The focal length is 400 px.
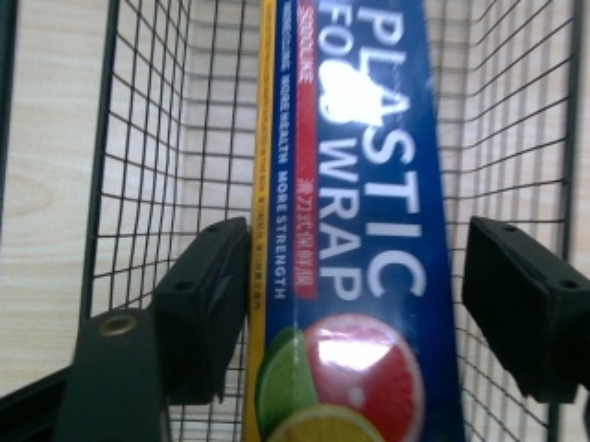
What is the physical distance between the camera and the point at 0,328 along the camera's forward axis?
198 mm

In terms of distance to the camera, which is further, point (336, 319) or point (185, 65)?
point (185, 65)

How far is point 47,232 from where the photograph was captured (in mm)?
198

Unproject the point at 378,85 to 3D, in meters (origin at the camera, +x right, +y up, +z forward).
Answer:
(0.018, 0.029, 0.085)

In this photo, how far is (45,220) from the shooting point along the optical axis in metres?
0.198

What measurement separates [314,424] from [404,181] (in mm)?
49

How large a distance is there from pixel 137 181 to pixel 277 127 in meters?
0.135

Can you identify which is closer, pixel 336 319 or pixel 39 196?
pixel 336 319

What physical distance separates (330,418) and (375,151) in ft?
0.168

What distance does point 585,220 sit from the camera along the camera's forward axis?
7.83 inches

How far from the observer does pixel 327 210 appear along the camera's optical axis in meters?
0.077

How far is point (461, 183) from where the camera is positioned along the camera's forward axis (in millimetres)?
199

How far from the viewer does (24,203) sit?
0.651ft

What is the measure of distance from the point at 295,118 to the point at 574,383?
0.071 meters

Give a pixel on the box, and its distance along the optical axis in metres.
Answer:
(351, 231), 0.077 metres

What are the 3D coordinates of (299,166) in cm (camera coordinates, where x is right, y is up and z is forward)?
(0.1, 1.1, 7.9)

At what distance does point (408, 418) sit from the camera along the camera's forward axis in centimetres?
7.0
